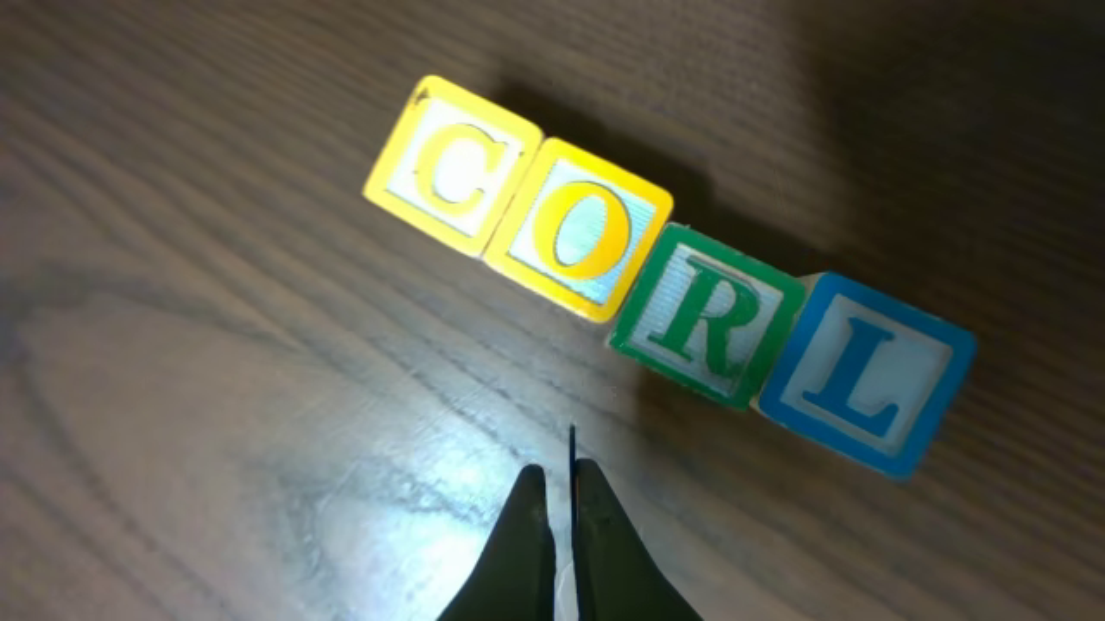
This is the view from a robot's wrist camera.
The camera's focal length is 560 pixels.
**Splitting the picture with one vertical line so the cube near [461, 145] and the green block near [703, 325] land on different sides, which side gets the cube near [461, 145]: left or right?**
left

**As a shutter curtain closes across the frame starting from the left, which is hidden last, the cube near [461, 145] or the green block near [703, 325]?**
the green block

